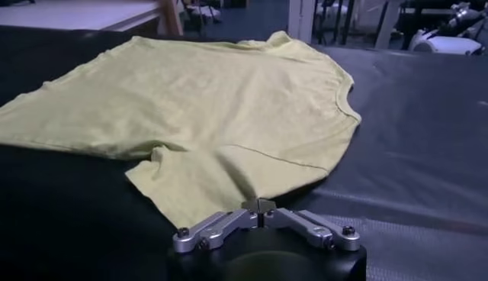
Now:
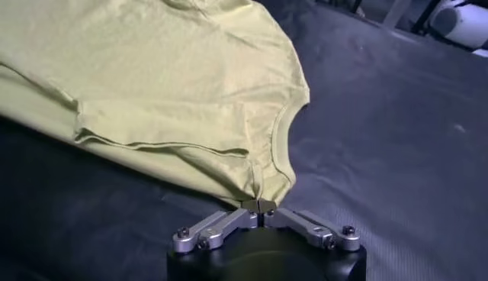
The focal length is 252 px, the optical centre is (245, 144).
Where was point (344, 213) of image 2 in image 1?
[415, 176]
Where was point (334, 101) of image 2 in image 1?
[369, 104]
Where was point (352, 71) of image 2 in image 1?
[374, 82]
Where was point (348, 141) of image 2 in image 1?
[394, 128]
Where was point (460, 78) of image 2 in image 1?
[464, 72]
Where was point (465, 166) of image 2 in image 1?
out of view
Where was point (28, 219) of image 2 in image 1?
[164, 219]
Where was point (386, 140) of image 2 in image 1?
[424, 122]
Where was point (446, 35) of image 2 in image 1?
hidden
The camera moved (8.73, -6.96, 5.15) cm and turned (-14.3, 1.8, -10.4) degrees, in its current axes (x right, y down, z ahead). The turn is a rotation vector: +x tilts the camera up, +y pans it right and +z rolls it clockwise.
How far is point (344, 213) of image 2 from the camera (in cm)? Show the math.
In image 1: (415, 176)
Lens distortion: small
Without the rotation = (415, 176) rotated by (14.3, -1.8, 10.4) degrees = (399, 142)
Shift in y = 142 - 213 = -71 px
Pixels from centre = 142 - 144 = -2 px
Depth = (focal length * move down - pixels from centre * move ahead) / shift = (252 * (-6.96) - (-2) * 5.15) / (-71) = (-1753.92 - (-10.3)) / (-71) = -1743.62 / (-71) = 24.6 cm
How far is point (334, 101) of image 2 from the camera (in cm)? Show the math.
In image 1: (369, 104)
Lens distortion: small
Without the rotation = (369, 104) rotated by (14.3, -1.8, 10.4) degrees = (378, 61)
Shift in x = 378 - 334 = 44 px
Pixels from centre = 378 - 245 = 133 px
Depth = (focal length * move right - pixels from centre * move ahead) / shift = (252 * 8.73 - 133 * 5.15) / 44 = (2199.96 - 684.95) / 44 = 1515.01 / 44 = 34.4 cm
